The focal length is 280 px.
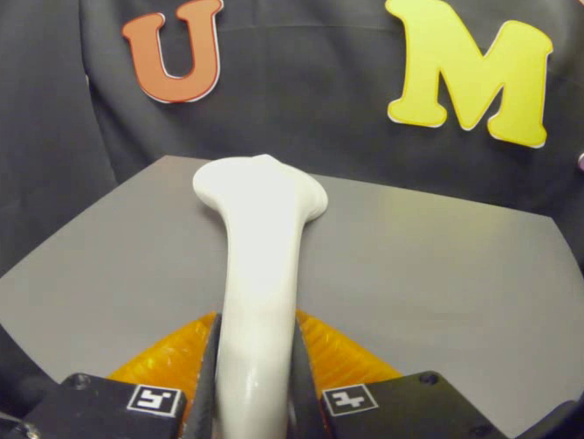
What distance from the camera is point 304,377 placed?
0.285ft

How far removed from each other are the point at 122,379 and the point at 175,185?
0.231 meters

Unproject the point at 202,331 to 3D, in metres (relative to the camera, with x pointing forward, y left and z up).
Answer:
(0.118, 0.041, -0.062)

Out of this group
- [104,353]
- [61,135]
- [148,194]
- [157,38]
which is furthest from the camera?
[61,135]

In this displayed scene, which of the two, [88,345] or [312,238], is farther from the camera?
[312,238]

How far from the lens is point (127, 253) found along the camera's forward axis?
7.29 inches

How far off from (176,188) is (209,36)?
392 millimetres

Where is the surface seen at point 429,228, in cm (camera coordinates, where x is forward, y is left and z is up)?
(22.0, -11.9, -1.0)

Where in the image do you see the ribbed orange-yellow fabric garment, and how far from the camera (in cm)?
(340, 354), 10.3 cm

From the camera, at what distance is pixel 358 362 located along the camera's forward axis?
0.312 feet

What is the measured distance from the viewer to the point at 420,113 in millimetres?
455

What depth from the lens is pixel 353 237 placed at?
0.213 m

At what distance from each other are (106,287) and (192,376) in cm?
11.7

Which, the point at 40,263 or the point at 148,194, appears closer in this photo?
the point at 40,263

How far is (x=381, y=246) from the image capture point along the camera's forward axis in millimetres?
205

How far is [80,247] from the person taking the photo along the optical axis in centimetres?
18.4

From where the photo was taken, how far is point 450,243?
205 mm

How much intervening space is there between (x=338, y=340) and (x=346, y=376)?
30 mm

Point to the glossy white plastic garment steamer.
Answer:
[257, 297]
